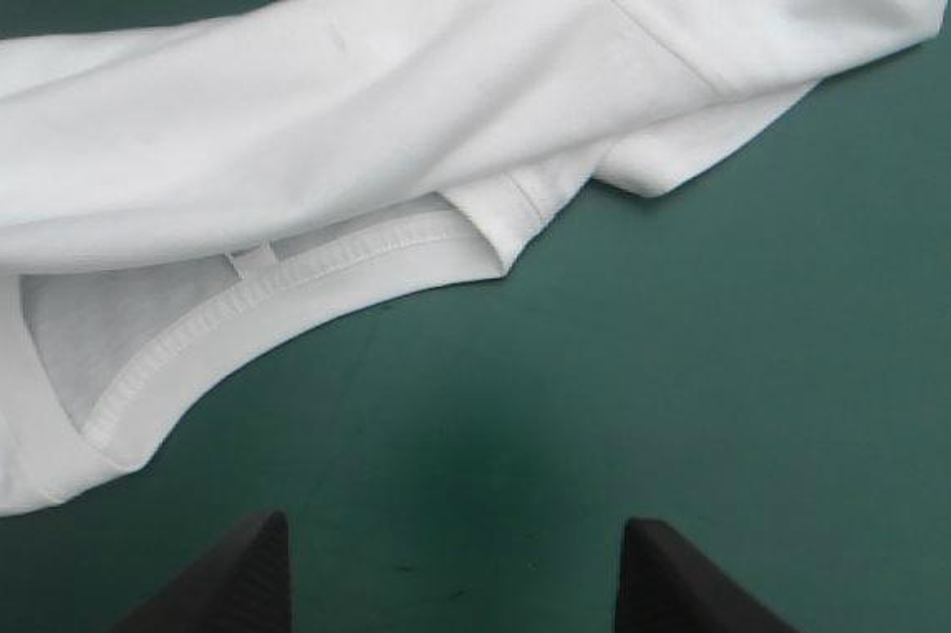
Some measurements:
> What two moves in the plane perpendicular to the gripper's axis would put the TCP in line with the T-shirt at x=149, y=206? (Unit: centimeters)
It's 9.4 cm left and 2.7 cm up in the gripper's frame.
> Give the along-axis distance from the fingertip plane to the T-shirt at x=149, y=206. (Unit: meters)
It's 0.156 m.
